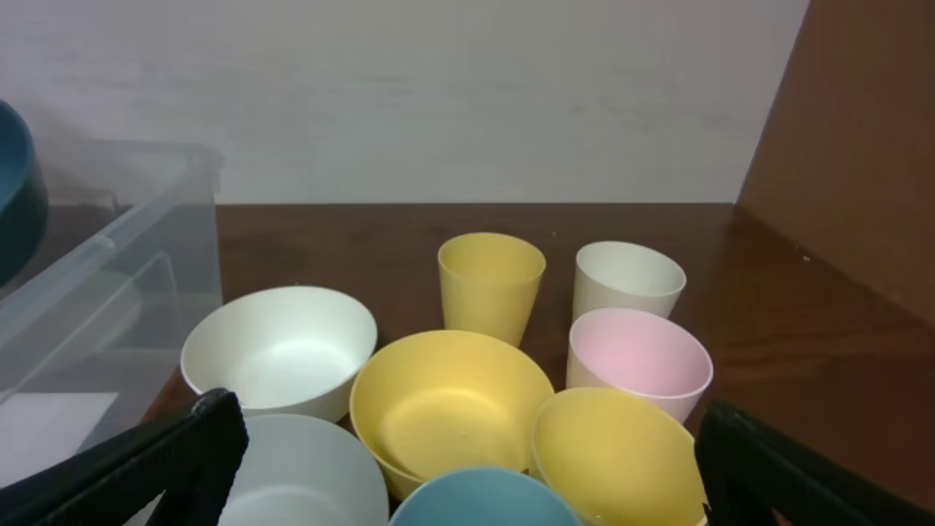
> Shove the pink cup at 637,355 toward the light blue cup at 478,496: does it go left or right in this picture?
Left
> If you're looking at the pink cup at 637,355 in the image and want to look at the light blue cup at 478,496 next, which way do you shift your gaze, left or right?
Left
